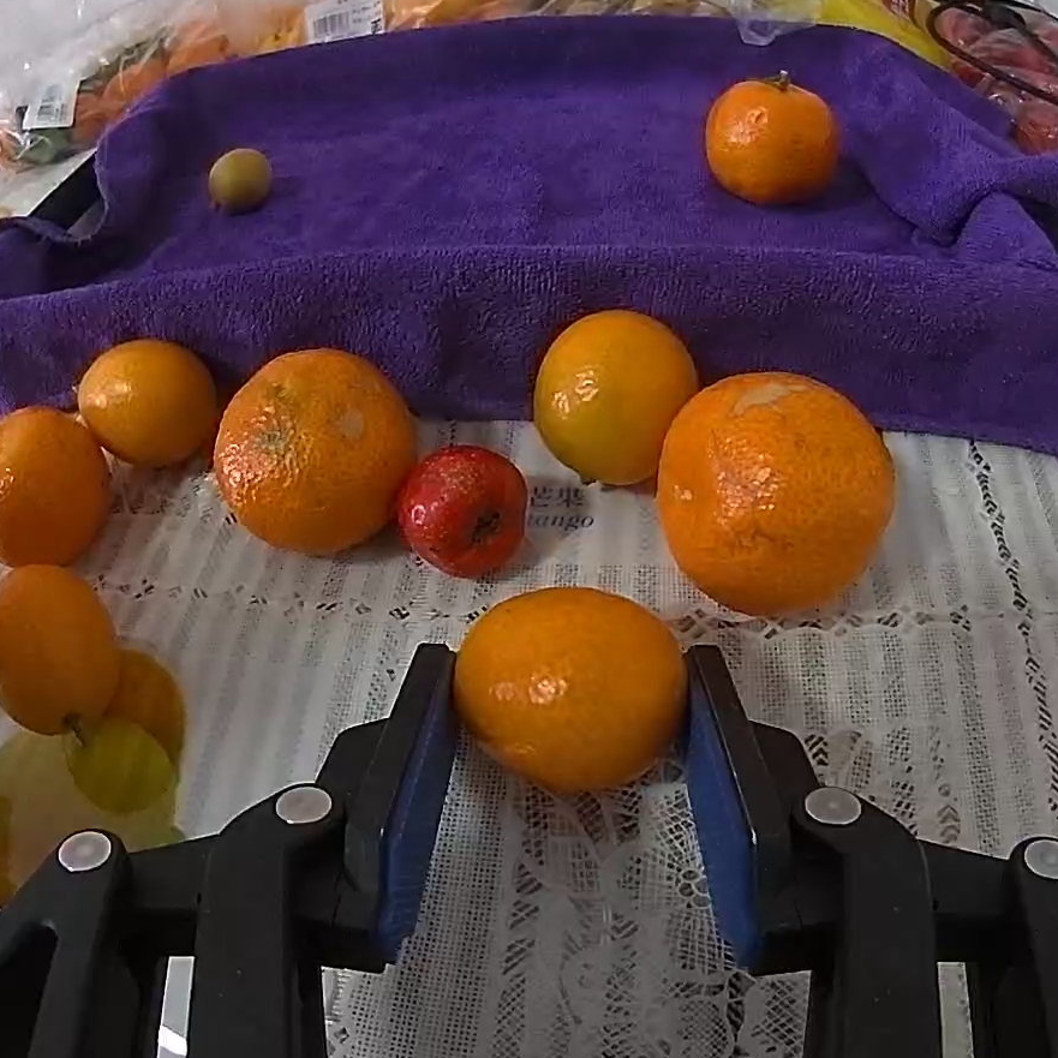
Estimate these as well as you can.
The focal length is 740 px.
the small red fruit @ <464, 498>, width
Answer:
Approx. 2.4 centimeters
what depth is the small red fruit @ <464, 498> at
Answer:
Approx. 13.3 centimeters
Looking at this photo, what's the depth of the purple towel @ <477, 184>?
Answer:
Approx. 24.2 centimeters
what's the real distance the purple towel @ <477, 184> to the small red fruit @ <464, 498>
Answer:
Approx. 15.3 centimeters
